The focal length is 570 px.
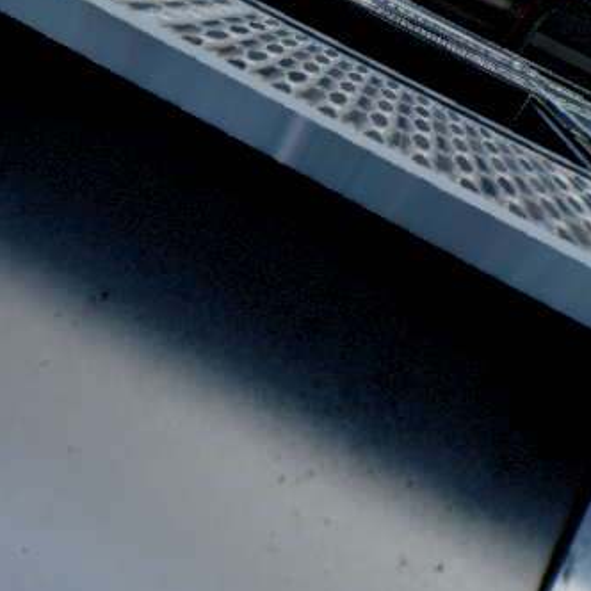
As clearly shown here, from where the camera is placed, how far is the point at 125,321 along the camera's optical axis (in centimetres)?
95

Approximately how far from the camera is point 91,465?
964 mm

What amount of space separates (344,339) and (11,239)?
604mm

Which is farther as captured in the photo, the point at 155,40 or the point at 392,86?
the point at 392,86

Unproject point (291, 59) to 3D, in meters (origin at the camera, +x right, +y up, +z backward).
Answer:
(-0.01, 0.36, -0.85)

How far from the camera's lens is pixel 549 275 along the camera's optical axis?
0.64 meters

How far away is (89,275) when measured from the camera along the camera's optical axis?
0.95m

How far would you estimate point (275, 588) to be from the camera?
3.25 feet

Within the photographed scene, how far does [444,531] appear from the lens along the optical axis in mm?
987

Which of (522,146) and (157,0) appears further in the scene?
(522,146)

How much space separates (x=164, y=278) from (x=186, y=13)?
0.43m

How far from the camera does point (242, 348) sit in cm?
97

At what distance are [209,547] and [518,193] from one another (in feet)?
2.43

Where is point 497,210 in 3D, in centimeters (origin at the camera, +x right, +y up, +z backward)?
(21, 9, -64)

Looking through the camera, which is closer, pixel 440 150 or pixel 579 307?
pixel 579 307

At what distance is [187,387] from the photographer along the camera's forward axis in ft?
3.13

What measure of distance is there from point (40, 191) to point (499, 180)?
74 centimetres

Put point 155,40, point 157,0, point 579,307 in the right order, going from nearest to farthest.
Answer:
point 155,40 → point 579,307 → point 157,0

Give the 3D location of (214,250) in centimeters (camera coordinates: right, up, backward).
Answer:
(-15, 8, -98)

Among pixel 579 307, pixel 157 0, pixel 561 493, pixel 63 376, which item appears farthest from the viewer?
pixel 561 493

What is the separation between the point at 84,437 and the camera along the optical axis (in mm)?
958

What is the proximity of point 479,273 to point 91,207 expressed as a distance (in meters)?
0.72

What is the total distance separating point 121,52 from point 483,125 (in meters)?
0.77
